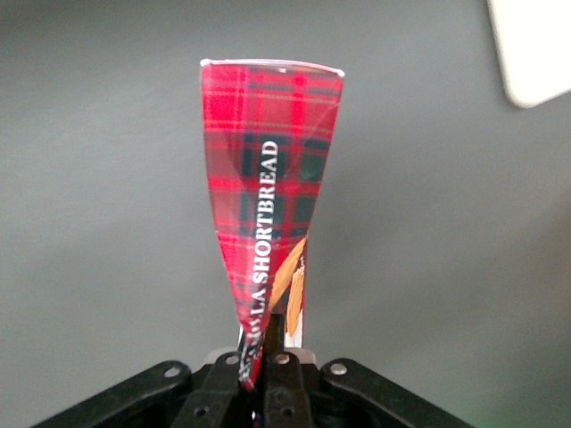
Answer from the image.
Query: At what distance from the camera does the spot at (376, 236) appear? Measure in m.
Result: Estimated at 0.482 m.
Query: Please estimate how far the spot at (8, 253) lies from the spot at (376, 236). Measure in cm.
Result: The distance is about 46.5 cm.
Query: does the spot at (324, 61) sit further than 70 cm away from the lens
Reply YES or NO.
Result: NO.
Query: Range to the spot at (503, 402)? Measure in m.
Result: Approximately 0.585 m.
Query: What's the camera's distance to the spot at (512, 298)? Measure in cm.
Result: It's 53.8 cm away.
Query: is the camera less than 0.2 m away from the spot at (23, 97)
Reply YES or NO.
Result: NO.
